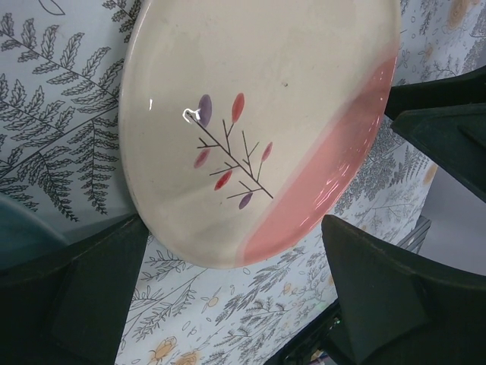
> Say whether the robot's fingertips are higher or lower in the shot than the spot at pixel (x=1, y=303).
Higher.
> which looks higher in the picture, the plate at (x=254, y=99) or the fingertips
The plate at (x=254, y=99).
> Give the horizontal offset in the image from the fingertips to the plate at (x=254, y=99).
10mm right.
